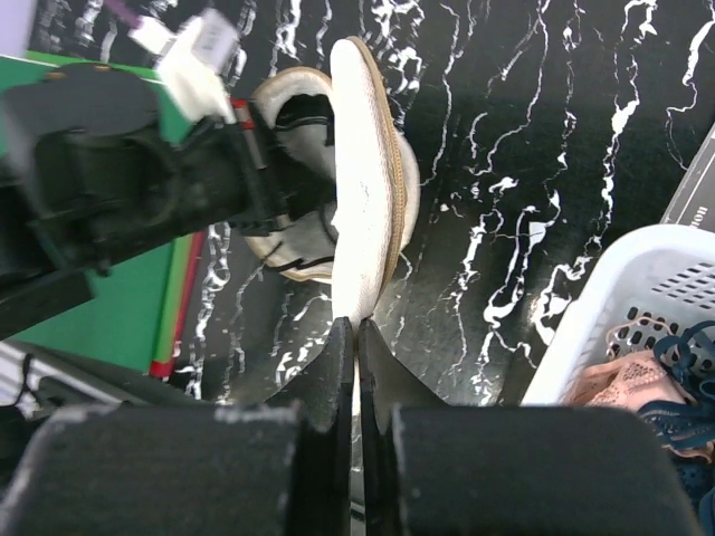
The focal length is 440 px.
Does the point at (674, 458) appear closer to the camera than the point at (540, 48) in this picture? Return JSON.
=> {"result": true}
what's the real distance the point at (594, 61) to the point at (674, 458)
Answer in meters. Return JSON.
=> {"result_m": 0.303}
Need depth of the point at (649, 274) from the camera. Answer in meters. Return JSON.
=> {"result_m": 0.281}
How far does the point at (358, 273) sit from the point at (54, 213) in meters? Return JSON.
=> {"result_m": 0.178}
